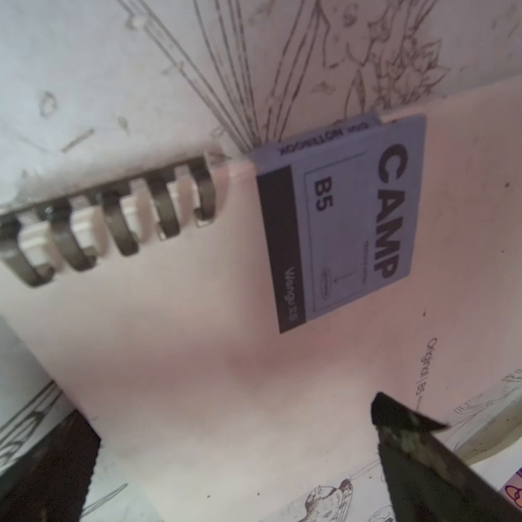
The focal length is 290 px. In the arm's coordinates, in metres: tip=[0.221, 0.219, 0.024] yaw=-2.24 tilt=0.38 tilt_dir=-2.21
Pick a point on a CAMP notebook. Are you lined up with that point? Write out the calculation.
CAMP notebook: at (231, 339)
Spot straight below the gripper: (226, 395)
Error right in the image ≈ 0.002 m
Error up in the image ≈ 0.025 m
Image right, in the arm's axes = (cos(yaw), sin(yaw)) = (cos(-2.24), sin(-2.24)) = (-0.620, -0.784)
Image up, in the arm's axes = (-sin(yaw), cos(yaw)) = (0.784, -0.620)
Move = error right × image right + error up × image up = 0.002 × (-0.620, -0.784) + 0.025 × (0.784, -0.620) = (0.018, -0.017) m
Target = tip + move = (0.221, 0.219) + (0.018, -0.017) = (0.239, 0.202) m
Length of the move = √(0.018² + (-0.017)²) = 0.025 m
Lined up (within 0.02 m)? 0.025 ≥ 0.02, so no
